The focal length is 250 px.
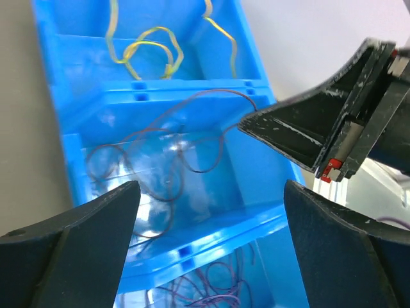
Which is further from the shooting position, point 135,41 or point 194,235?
point 135,41

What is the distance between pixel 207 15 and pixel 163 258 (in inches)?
12.54

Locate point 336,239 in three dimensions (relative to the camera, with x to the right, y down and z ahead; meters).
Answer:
(0.044, 0.029, 0.086)

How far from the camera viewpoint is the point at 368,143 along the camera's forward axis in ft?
0.547

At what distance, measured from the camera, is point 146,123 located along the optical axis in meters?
0.283

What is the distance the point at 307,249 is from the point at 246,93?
217mm

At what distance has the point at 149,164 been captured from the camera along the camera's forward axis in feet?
1.076

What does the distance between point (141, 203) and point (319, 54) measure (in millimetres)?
403

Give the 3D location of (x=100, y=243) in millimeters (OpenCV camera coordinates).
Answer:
(-43, 36, 99)

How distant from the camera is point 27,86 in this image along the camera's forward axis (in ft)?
0.932

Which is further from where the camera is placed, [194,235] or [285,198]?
[194,235]

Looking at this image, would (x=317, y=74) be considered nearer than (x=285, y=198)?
No

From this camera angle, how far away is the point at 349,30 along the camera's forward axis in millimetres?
452

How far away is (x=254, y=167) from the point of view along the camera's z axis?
1.162ft

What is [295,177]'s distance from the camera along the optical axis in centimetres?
29.9

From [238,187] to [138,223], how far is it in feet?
0.524

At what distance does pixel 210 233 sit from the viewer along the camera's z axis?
229 millimetres
